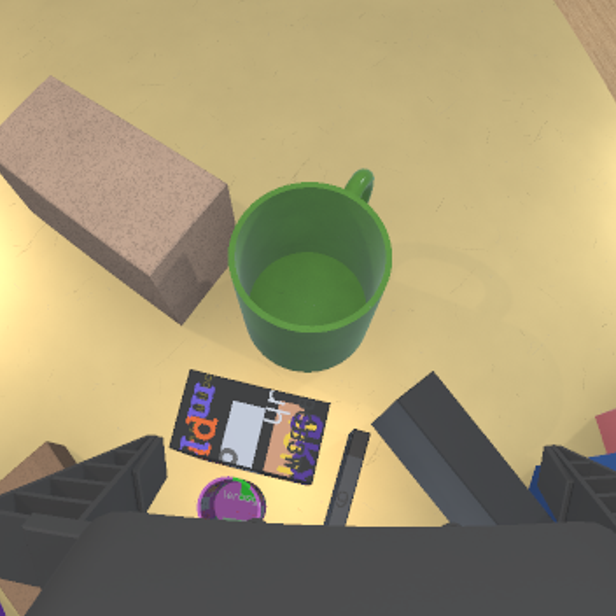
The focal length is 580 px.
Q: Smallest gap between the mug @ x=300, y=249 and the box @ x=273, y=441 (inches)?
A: 1.1 in
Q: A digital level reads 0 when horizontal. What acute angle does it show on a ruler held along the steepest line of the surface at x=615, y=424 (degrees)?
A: 90°
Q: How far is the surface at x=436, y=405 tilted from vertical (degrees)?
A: 90°
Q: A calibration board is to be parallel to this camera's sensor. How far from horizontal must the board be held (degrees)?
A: 18°
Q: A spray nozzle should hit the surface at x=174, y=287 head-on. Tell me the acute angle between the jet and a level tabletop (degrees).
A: 0°
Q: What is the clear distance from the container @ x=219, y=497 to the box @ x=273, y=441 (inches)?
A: 0.2 in
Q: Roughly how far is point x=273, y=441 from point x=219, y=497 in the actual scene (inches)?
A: 3.5 in
